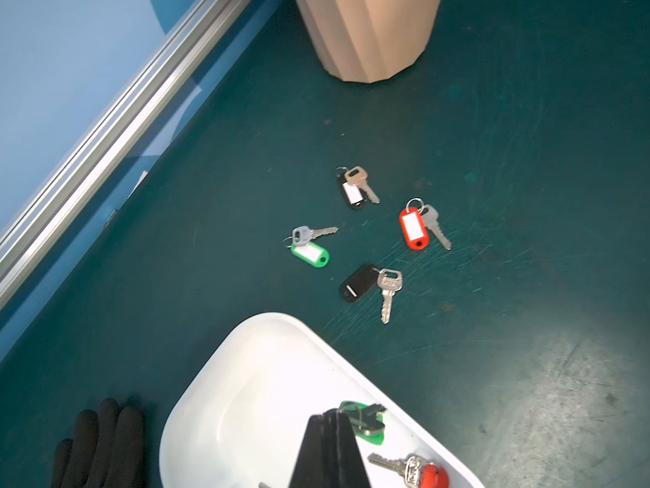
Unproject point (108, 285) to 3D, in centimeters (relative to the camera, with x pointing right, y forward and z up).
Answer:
(-27.2, 34.6, -5.0)

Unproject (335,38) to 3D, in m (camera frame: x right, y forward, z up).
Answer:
(0.012, 0.324, 0.218)

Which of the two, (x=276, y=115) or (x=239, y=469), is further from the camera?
(x=276, y=115)

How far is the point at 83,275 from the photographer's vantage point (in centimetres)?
35.8

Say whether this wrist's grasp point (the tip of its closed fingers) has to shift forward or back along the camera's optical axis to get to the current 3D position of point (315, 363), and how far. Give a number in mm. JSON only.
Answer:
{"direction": "forward", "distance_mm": 168}

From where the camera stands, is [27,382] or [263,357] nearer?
[263,357]

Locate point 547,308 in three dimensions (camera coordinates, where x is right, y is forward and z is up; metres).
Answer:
(0.206, 0.246, -0.056)

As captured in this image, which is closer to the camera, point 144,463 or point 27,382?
point 144,463

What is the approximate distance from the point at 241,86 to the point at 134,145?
162 mm

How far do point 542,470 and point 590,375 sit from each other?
0.279 ft

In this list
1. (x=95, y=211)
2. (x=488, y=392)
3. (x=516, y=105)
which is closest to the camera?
(x=488, y=392)

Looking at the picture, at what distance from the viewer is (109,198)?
1.247 ft

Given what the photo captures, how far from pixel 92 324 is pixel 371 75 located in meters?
0.448

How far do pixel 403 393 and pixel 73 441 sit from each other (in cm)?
34.0

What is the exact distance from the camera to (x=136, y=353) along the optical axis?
30.9 centimetres

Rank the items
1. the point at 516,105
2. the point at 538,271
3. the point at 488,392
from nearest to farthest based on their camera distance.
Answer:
the point at 488,392 < the point at 538,271 < the point at 516,105

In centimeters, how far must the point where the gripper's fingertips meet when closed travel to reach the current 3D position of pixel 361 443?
18.6

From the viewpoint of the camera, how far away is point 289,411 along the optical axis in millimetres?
255

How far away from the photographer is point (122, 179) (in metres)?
0.384

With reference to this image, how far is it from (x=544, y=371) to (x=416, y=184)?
0.670 ft

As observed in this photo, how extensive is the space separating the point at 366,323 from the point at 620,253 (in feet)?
0.803

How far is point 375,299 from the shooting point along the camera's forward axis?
277 mm

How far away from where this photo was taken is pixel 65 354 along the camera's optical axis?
32.8 centimetres

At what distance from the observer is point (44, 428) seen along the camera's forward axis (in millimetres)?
303

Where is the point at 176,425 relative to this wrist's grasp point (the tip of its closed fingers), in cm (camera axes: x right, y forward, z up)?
(-11.9, 11.8, -7.9)

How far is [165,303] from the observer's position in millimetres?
322

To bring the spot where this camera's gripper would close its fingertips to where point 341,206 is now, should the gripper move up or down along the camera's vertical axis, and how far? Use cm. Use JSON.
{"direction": "up", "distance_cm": 9.4}
